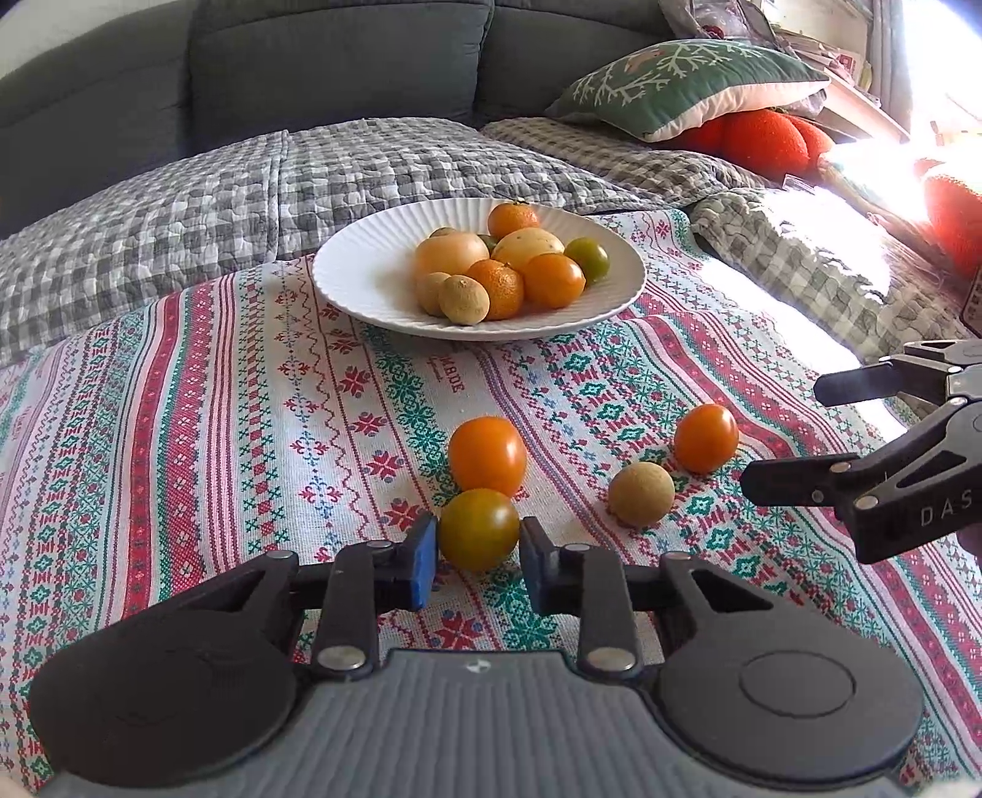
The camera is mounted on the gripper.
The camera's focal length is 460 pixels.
the tan round fruit aperture needed = 28 millimetres
the grey sofa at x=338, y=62 compared to the green-orange tomato at x=479, y=528, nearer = the green-orange tomato
camera proximity the tan round fruit vs the white ribbed plate = the tan round fruit
the orange tomato at x=488, y=455 → the grey sofa length = 832 millimetres
the orange tomato at x=488, y=455 distance to camera = 179 millimetres
